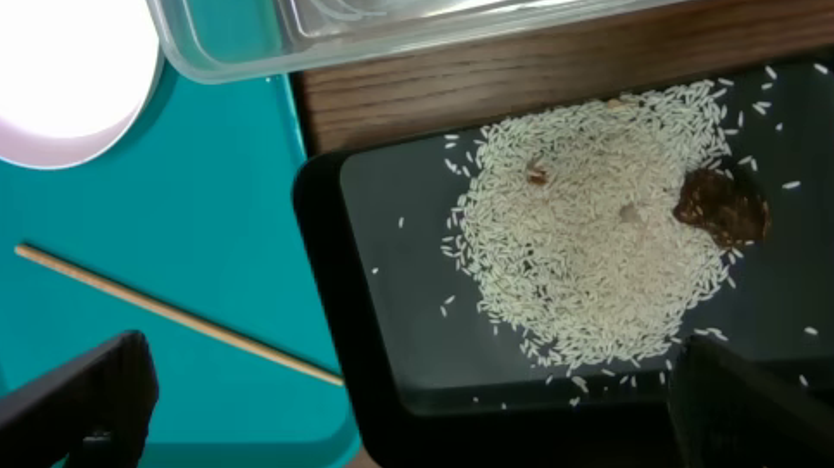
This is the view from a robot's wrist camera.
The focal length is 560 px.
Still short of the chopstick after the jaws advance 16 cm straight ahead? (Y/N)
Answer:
Y
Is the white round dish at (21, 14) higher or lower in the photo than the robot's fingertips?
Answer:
higher
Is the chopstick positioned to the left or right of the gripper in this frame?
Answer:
left
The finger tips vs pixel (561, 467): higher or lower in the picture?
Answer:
higher
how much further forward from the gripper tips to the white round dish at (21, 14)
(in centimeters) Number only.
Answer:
27.3
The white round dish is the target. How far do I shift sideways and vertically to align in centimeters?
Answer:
left 24.0 / up 1.0
